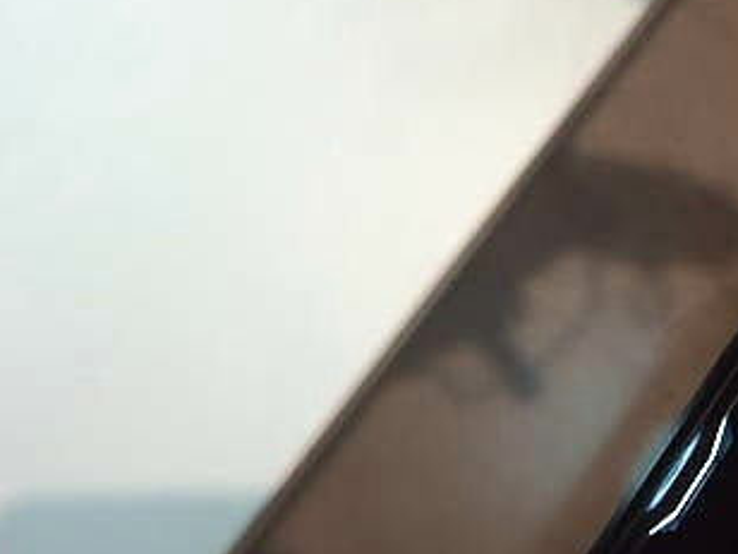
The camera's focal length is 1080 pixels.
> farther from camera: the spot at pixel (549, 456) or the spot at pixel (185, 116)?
the spot at pixel (549, 456)
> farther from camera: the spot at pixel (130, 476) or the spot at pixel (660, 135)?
the spot at pixel (660, 135)
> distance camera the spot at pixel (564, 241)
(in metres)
~0.926 meters
